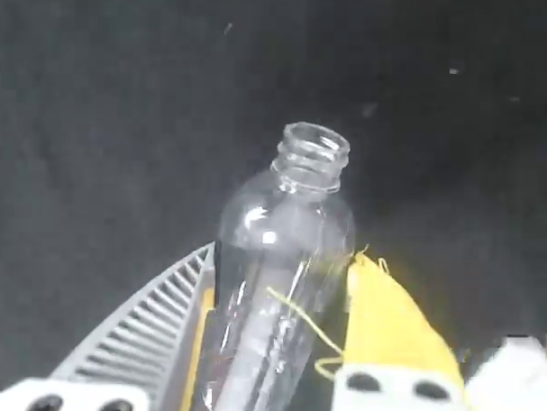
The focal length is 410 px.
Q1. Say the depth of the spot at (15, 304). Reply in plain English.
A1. From the lens, the spot at (15, 304) is about 18.9 cm away.

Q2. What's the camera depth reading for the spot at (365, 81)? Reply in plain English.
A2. The distance between the lens and the spot at (365, 81) is 13.6 cm.

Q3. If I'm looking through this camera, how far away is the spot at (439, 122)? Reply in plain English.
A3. By my estimate, the spot at (439, 122) is 13.8 cm from the camera.

